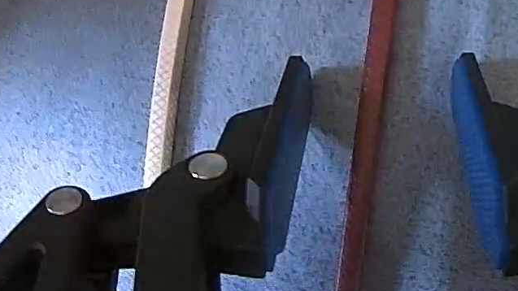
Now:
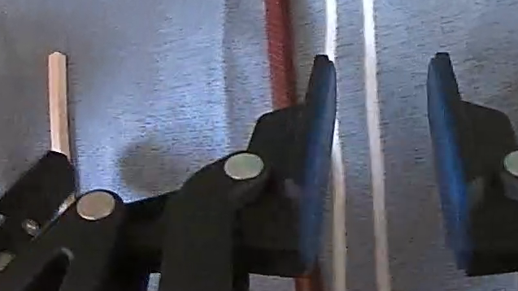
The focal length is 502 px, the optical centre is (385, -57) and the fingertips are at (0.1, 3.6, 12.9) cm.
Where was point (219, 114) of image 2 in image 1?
[474, 23]
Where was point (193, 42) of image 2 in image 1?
out of view
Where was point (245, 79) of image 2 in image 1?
out of view
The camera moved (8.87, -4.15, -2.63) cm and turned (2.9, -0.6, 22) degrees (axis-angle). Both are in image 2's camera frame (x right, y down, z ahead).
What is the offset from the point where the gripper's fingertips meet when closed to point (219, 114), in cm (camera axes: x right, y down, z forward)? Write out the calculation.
In image 1: (474, 23)
Lens distortion: significant, but it mostly cancels in the depth
Without the rotation = (474, 23) rotated by (-2.9, 0.6, -22) degrees = (509, 8)
Disparity in x = 509 - 219 = 290 px
Pixels from centre = 509 - 385 = 124 px
Depth = (focal length * move right - pixels from centre * move ahead) / disparity = (502 * 8.87 - 124 * (-2.63)) / 290 = (4452.74 - (-326.12)) / 290 = 4778.86 / 290 = 16.5 cm
Right of the camera ~ -5.9 cm
Down from the camera ~ 6.1 cm
Offset = (right, down, depth) - fingertips = (-5.9, 6.1, 16.5) - (0.1, 3.6, 12.9) = (-6.0, 2.5, 3.6) cm
If I closed now, would that point be between the fingertips? no
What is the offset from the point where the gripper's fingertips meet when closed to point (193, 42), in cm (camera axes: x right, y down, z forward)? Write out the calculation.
In image 1: out of view, so can't triangulate
Estimated depth ~ 17.5 cm
Right of the camera ~ -7.2 cm
Down from the camera ~ 3.7 cm
Offset = (right, down, depth) - fingertips = (-7.2, 3.7, 17.5) - (0.1, 3.6, 12.9) = (-7.3, 0.1, 4.6) cm
If I closed now, would that point be between the fingertips? no
